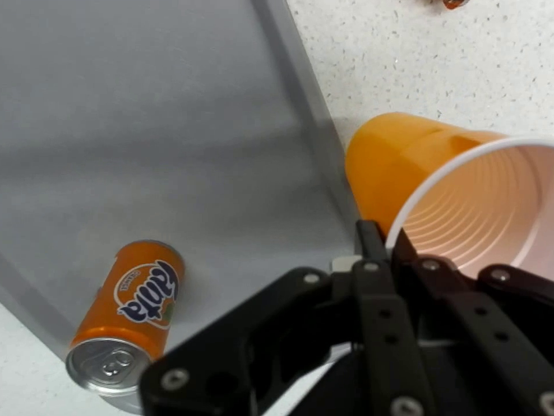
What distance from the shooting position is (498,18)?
0.886 ft

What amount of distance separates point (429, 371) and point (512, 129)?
28.4cm

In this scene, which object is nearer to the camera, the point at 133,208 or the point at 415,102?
the point at 415,102

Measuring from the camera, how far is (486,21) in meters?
0.271

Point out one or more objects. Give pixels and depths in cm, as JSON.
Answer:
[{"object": "orange soda can", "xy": [127, 315], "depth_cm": 27.7}]

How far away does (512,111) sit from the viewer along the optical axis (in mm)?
302

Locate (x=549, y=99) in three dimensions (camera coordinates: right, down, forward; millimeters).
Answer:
(201, -80, 298)

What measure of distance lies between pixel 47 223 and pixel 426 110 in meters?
0.302

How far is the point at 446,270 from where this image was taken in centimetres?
12.1

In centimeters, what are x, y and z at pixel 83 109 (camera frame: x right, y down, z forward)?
(-13.2, -6.7, 29.6)

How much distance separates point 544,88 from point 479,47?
6.2 centimetres

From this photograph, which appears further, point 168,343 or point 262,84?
point 168,343

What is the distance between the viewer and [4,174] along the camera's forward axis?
0.319 metres

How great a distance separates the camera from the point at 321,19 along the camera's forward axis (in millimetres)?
270

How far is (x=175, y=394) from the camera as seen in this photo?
0.268ft

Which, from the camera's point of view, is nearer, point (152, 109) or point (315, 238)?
point (152, 109)

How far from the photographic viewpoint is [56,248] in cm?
35.3

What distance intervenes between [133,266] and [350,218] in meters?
0.170
